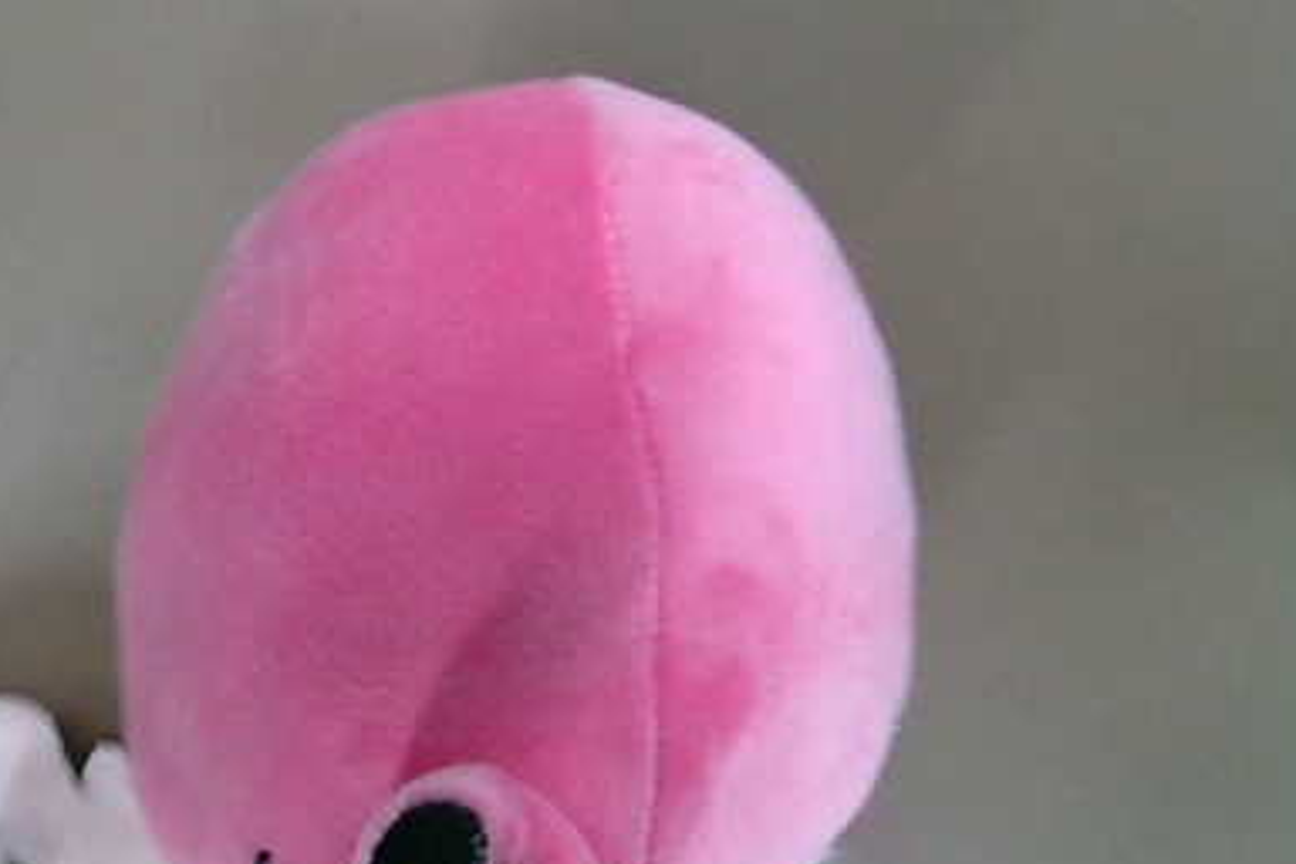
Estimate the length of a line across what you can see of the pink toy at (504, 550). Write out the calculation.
Physical size ≈ 12.1 cm
Edges: (123, 550), (912, 550)
Size in pixels = 912 - 123 = 789 px
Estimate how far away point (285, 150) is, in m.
0.431
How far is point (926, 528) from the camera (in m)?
0.519
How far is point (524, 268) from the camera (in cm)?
18.2
